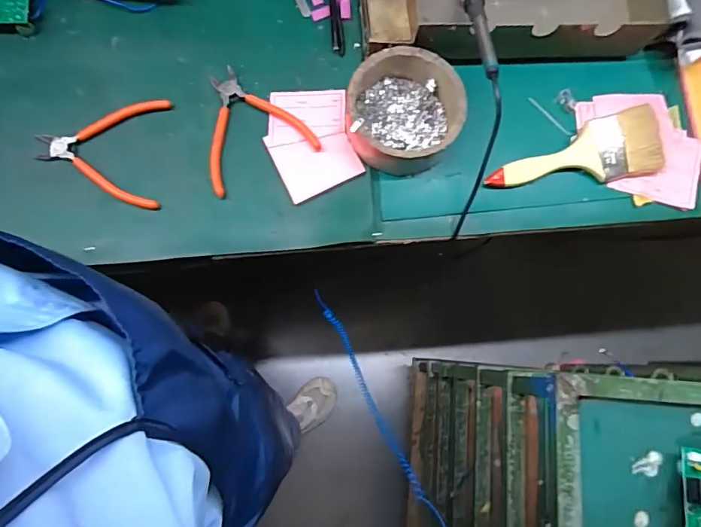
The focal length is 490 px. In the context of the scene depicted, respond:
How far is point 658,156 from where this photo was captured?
1.765 ft

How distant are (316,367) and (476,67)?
816 mm

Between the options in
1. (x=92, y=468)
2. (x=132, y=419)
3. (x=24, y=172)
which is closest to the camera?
(x=92, y=468)

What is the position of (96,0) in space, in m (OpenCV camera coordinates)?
(-0.291, -0.302, 0.557)

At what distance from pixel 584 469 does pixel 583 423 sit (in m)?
0.039

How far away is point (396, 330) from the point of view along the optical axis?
1301 millimetres

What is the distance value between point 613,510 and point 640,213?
1.018ft

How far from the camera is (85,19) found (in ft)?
1.837

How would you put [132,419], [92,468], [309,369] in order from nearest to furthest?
[92,468] → [132,419] → [309,369]

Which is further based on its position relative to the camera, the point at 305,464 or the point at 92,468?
the point at 305,464

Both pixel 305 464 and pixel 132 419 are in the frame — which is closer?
pixel 132 419

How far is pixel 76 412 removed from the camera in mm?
217

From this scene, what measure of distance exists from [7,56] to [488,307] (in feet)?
3.594

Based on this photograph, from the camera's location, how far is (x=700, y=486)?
40.6 centimetres

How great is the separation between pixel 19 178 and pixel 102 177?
0.086 m

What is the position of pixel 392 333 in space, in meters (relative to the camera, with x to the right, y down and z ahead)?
(0.114, 0.186, 1.301)

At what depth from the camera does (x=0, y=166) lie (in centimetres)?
51.9

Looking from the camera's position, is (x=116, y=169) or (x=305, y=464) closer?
(x=116, y=169)

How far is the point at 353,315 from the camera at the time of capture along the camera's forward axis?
130.9 cm

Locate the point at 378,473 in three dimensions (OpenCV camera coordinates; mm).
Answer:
(67, 496, 1150)

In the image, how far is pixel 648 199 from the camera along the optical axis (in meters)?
0.543

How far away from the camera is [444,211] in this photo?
1.756ft

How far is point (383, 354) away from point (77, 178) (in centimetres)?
86.0
